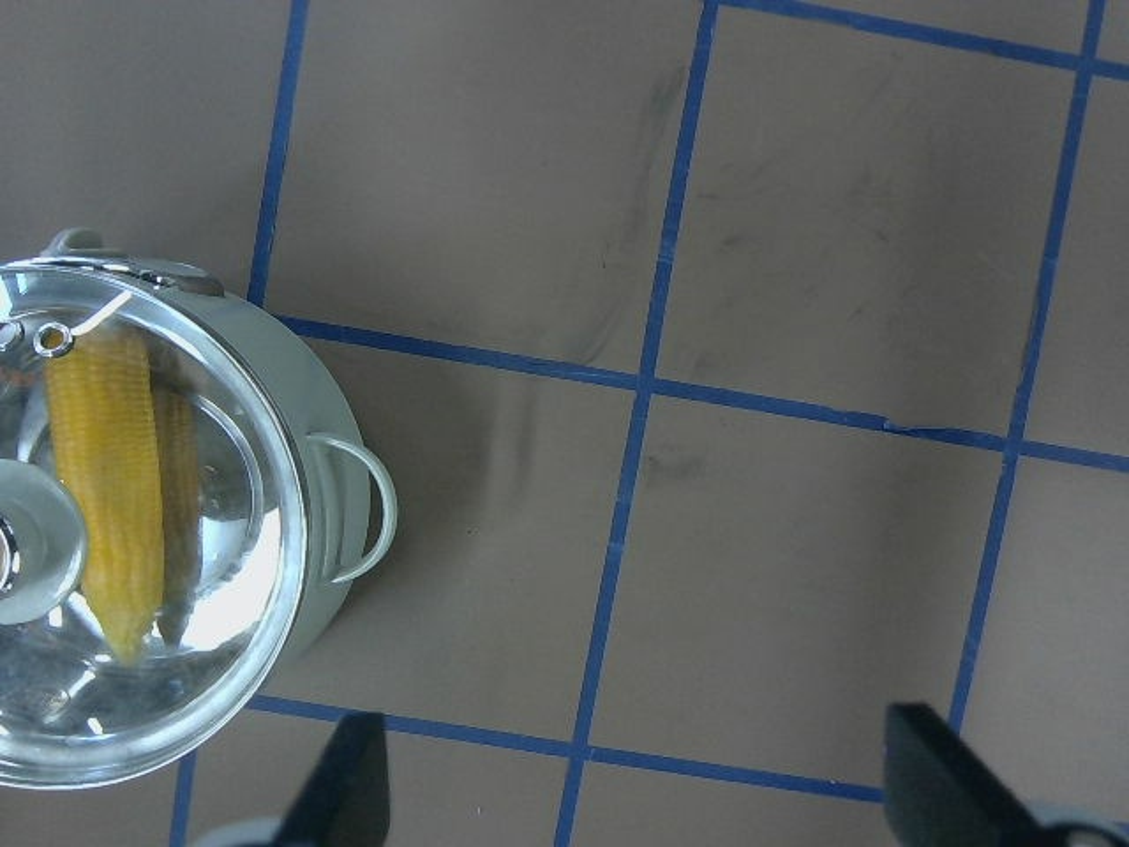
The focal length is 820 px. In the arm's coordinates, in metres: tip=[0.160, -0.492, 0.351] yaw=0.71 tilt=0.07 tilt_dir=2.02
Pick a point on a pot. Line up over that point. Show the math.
Pot: at (186, 466)
Where the gripper would land: (579, 504)
Offset right in the image ~ -0.214 m
Offset up in the image ~ 0.033 m
Image right, in the arm's axes = (cos(yaw), sin(yaw)) = (cos(0.71), sin(0.71)) = (0.758, 0.652)
Image up, in the arm's axes = (-sin(yaw), cos(yaw)) = (-0.652, 0.758)
Move = offset right * image right + offset up * image up = -0.214 * (0.758, 0.652) + 0.033 * (-0.652, 0.758) = (-0.184, -0.115) m
Goal = tip + move = (0.160, -0.492) + (-0.184, -0.115) = (-0.024, -0.607) m
Length of the move = sqrt((-0.184)**2 + (-0.115)**2) = 0.217 m
Lined up before moving (within 0.02 m)? 0.217 >= 0.02, so no
